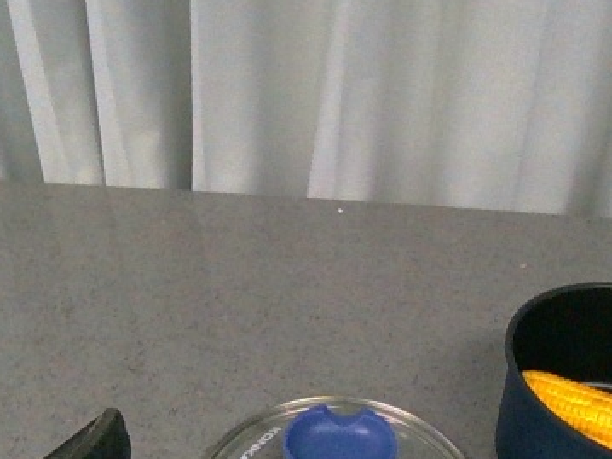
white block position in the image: Not in frame
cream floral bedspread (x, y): Not visible
corn pixel: (606, 415)
